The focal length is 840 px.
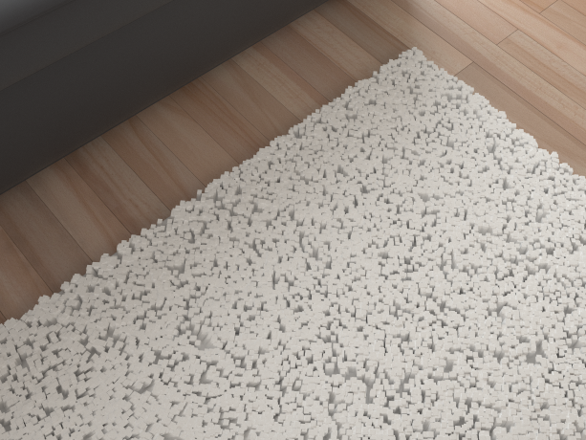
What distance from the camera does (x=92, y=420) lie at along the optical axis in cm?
146

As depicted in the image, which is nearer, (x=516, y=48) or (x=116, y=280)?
(x=116, y=280)

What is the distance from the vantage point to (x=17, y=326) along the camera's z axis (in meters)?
1.53

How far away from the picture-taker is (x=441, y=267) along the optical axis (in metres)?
1.63

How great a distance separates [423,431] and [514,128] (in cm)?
68

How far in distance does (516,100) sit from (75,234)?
979mm

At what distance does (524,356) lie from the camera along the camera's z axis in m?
1.51

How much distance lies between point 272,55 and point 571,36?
0.73 metres

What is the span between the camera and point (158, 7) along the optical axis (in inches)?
60.0

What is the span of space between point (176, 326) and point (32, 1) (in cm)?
60

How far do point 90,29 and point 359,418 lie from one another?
79cm

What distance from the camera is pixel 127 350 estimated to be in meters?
1.52

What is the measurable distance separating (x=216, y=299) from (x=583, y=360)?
0.66 meters

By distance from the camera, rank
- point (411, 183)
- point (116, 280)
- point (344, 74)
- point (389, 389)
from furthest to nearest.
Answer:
point (344, 74) → point (411, 183) → point (116, 280) → point (389, 389)

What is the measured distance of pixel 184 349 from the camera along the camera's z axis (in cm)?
151

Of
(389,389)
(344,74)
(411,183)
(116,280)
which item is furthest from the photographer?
(344,74)

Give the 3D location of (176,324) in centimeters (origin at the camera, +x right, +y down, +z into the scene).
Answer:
(-20, 18, 154)

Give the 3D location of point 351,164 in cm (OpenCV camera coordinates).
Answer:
(12, -11, 172)

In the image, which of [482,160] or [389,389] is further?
[482,160]

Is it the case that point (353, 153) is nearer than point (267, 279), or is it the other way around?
point (267, 279)

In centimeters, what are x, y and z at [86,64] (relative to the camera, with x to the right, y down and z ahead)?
(-38, -28, 154)

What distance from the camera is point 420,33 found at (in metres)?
1.97

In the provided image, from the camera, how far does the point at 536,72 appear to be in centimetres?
191
